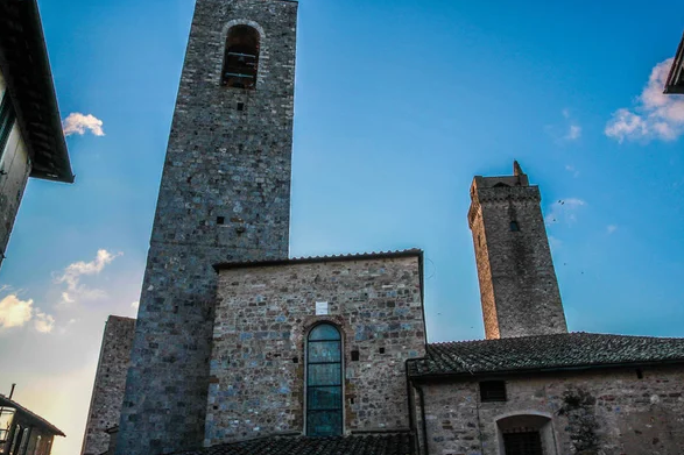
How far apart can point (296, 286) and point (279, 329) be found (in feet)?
3.58

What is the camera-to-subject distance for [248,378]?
35.1 feet

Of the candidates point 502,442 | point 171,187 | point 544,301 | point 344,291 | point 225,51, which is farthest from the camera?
point 544,301

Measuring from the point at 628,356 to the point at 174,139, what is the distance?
1344cm

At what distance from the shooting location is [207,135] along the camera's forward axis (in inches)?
618

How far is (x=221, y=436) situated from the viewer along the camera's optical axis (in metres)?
10.2

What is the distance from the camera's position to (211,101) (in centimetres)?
1634

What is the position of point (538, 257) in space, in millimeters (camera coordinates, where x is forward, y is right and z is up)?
(25468, 10270, -1582)

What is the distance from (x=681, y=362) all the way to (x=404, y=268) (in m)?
5.56

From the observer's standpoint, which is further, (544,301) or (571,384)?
(544,301)

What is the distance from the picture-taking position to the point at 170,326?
12648mm

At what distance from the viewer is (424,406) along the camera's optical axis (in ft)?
30.0

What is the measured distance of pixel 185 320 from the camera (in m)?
12.8

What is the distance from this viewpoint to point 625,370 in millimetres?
9005

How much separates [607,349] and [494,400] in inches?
114

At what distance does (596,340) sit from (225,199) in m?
10.6

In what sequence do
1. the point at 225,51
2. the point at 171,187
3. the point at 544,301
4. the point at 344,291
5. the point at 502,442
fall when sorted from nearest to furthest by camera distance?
the point at 502,442, the point at 344,291, the point at 171,187, the point at 225,51, the point at 544,301

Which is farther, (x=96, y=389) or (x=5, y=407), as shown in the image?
(x=96, y=389)

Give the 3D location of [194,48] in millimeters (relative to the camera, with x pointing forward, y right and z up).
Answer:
(17399, -5246, 6361)

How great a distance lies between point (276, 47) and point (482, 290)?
1732 centimetres

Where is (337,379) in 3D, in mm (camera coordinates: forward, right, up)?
(10606, -101, -3309)

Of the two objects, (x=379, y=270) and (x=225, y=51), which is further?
(x=225, y=51)

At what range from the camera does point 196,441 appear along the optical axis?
11.7 metres
